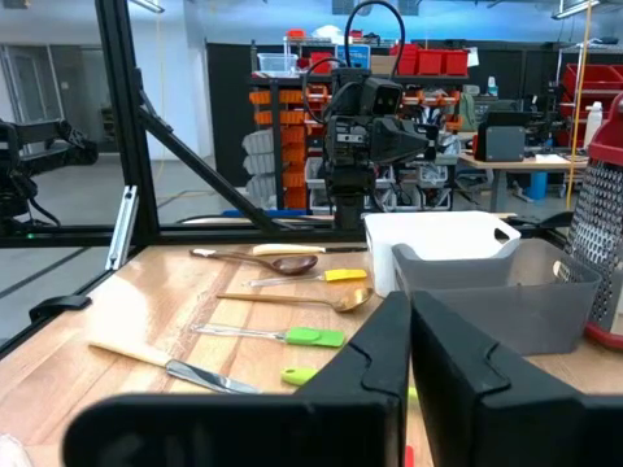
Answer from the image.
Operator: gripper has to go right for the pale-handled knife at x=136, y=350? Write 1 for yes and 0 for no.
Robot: 0
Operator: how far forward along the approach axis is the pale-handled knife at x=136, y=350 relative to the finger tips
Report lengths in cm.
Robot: ~21.7 cm
